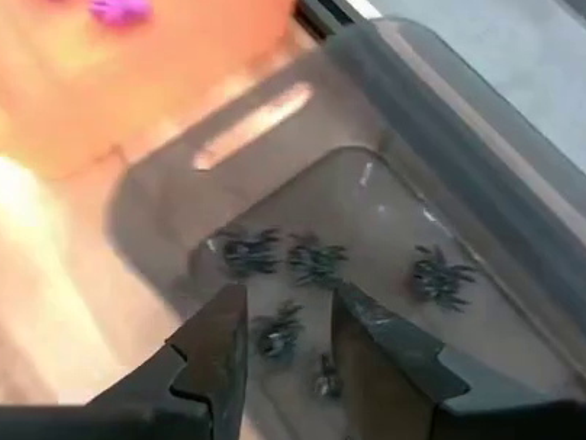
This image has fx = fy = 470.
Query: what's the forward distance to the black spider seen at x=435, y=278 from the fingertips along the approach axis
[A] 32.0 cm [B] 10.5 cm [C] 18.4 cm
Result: [B]
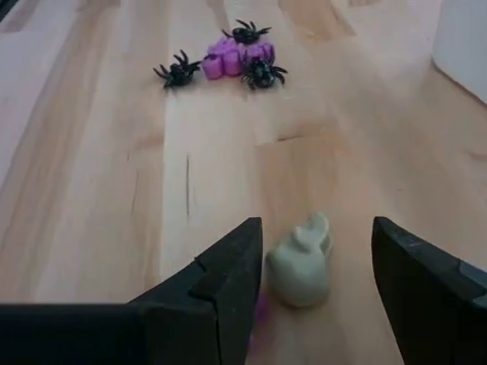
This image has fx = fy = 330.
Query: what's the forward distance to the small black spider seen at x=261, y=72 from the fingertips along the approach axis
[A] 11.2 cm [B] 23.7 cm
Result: [A]
